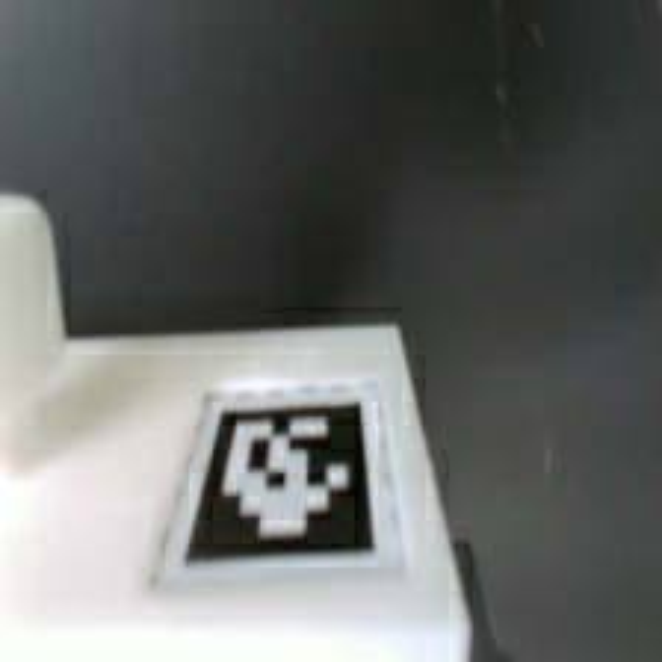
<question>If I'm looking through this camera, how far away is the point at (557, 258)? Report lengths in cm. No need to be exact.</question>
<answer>12cm</answer>
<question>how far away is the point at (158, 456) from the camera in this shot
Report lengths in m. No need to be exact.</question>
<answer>0.07m</answer>
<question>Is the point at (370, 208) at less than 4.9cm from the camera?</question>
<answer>no</answer>
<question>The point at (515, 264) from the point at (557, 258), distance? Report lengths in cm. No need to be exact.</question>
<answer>1cm</answer>
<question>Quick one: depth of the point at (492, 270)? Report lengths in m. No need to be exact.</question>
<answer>0.12m</answer>
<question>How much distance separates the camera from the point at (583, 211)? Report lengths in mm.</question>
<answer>114mm</answer>
